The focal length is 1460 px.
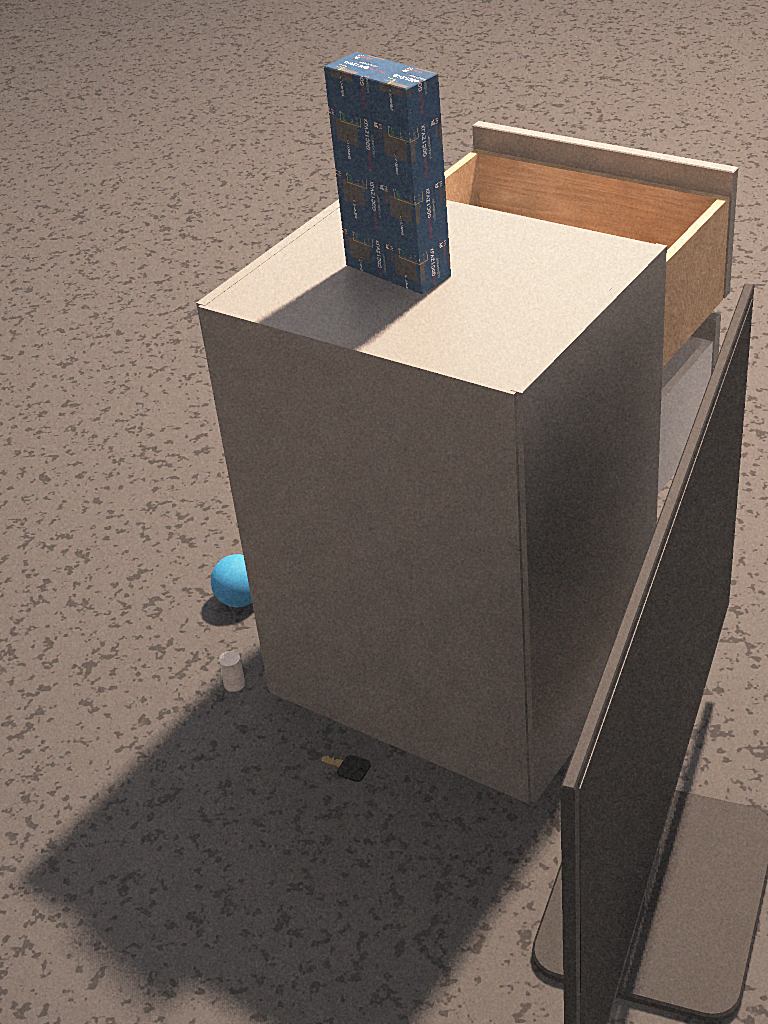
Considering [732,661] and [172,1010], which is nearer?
[172,1010]

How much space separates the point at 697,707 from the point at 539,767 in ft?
0.502

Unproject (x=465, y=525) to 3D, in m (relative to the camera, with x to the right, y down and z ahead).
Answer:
(0.065, 0.011, 1.167)

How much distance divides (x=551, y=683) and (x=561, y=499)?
0.620ft

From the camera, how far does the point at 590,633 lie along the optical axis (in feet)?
4.348

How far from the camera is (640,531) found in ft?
4.465

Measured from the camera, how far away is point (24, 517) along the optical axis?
1.743m

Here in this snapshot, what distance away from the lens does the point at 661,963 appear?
1.176m

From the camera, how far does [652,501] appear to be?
1.365m

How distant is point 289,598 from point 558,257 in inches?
15.81

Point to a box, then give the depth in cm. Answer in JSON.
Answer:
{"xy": [390, 169], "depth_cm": 113.4}

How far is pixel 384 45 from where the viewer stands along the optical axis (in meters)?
2.875

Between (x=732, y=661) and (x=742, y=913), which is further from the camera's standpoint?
(x=732, y=661)

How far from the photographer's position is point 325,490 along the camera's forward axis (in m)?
1.242

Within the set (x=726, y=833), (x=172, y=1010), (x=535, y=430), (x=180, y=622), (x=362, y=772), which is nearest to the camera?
(x=535, y=430)

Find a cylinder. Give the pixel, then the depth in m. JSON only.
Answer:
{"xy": [231, 671], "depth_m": 1.461}

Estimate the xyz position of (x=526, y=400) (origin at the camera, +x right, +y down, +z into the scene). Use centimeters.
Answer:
(10.4, -8.2, 106.8)

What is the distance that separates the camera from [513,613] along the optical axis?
119.4 centimetres

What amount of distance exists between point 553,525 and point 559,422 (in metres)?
0.094
